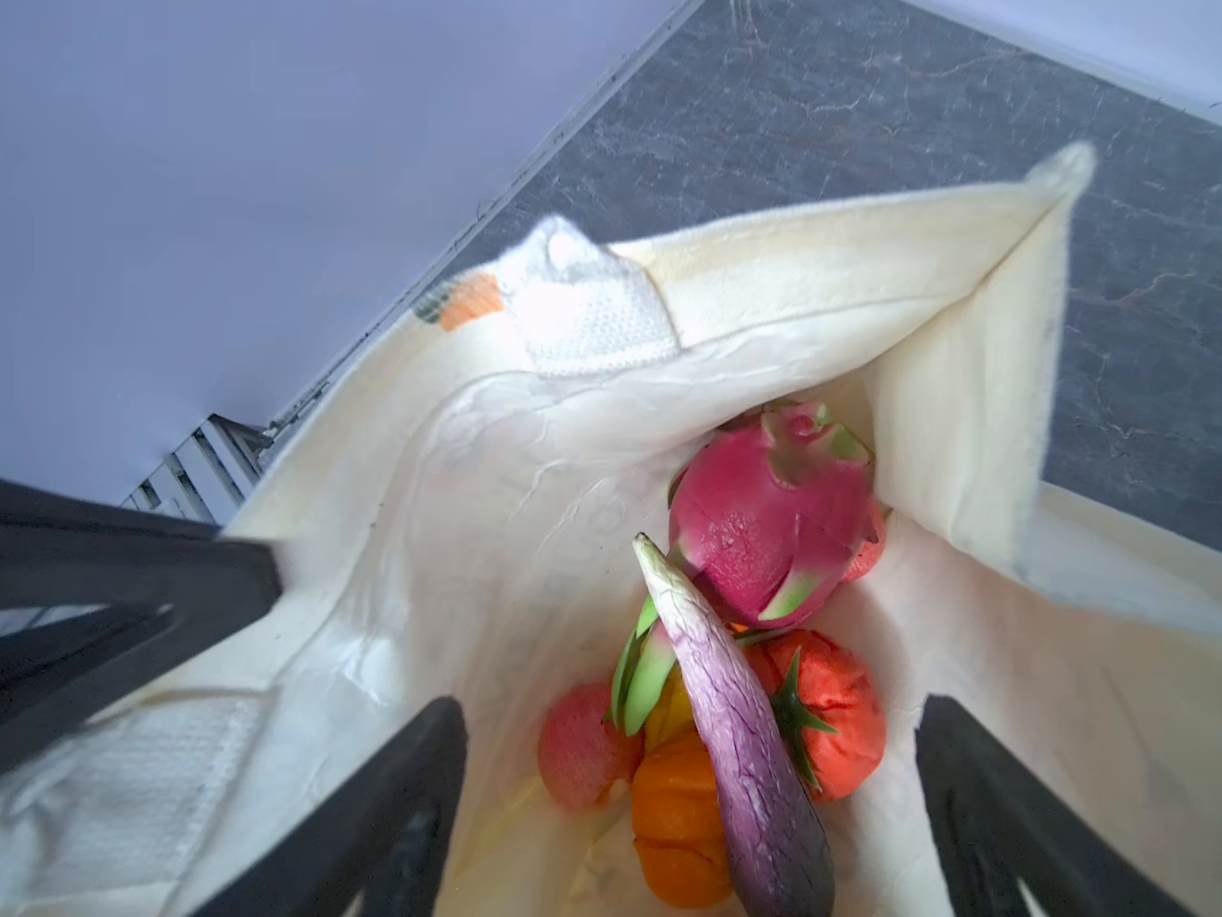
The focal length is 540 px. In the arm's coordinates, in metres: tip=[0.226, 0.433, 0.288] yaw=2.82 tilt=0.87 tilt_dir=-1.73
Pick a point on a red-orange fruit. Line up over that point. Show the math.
Red-orange fruit: pixel (836, 707)
Going straight down, the gripper lands at: (748, 687)
Gap right in the picture ≈ 0.037 m
Gap up in the picture ≈ -0.009 m
Picture right, in the arm's axes = (cos(yaw), sin(yaw)) = (cos(2.82), sin(2.82)) = (-0.949, 0.316)
Picture up, in the arm's axes = (-sin(yaw), cos(yaw)) = (-0.316, -0.949)
Move = gap right · picture right + gap up · picture up = 0.037 · (-0.949, 0.316) + (-0.009) · (-0.316, -0.949) = (-0.032, 0.020) m
New position = tip + move = (0.226, 0.433) + (-0.032, 0.020) = (0.194, 0.453) m
Length of the move = √((-0.032)² + 0.020²) = 0.038 m
Lined up before moving (within 0.02 m)? 0.038 ≥ 0.02, so no
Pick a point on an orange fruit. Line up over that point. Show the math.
Orange fruit: pixel (679, 822)
Going straight down, the gripper lands at: (748, 687)
Gap right in the picture ≈ -0.037 m
Gap up in the picture ≈ -0.052 m
Picture right, in the arm's axes = (cos(yaw), sin(yaw)) = (cos(2.82), sin(2.82)) = (-0.949, 0.316)
Picture up, in the arm's axes = (-sin(yaw), cos(yaw)) = (-0.316, -0.949)
Move = gap right · picture right + gap up · picture up = -0.037 · (-0.949, 0.316) + (-0.052) · (-0.316, -0.949) = (0.052, 0.038) m
New position = tip + move = (0.226, 0.433) + (0.052, 0.038) = (0.278, 0.471) m
Length of the move = √(0.052² + 0.038²) = 0.064 m
Lined up before moving (within 0.02 m)? 0.064 ≥ 0.02, so no
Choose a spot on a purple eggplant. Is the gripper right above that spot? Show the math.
Purple eggplant: pixel (745, 748)
Going straight down, the gripper lands at: (748, 687)
Gap right in the picture ≈ -0.003 m
Gap up in the picture ≈ -0.021 m
Picture right, in the arm's axes = (cos(yaw), sin(yaw)) = (cos(2.82), sin(2.82)) = (-0.949, 0.316)
Picture up, in the arm's axes = (-sin(yaw), cos(yaw)) = (-0.316, -0.949)
Move = gap right · picture right + gap up · picture up = -0.003 · (-0.949, 0.316) + (-0.021) · (-0.316, -0.949) = (0.009, 0.019) m
New position = tip + move = (0.226, 0.433) + (0.009, 0.019) = (0.235, 0.452) m
Length of the move = √(0.009² + 0.019²) = 0.021 m
Lined up (within 0.02 m)? 0.021 ≥ 0.02, so no
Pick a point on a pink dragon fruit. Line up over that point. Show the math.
Pink dragon fruit: pixel (769, 527)
Going straight down, the gripper lands at: (748, 687)
Gap right in the picture ≈ 0.013 m
Gap up in the picture ≈ 0.059 m
Picture right, in the arm's axes = (cos(yaw), sin(yaw)) = (cos(2.82), sin(2.82)) = (-0.949, 0.316)
Picture up, in the arm's axes = (-sin(yaw), cos(yaw)) = (-0.316, -0.949)
Move = gap right · picture right + gap up · picture up = 0.013 · (-0.949, 0.316) + 0.059 · (-0.316, -0.949) = (-0.031, -0.052) m
New position = tip + move = (0.226, 0.433) + (-0.031, -0.052) = (0.195, 0.381) m
Length of the move = √((-0.031)² + (-0.052)²) = 0.061 m
Lined up before moving (within 0.02 m)? 0.061 ≥ 0.02, so no
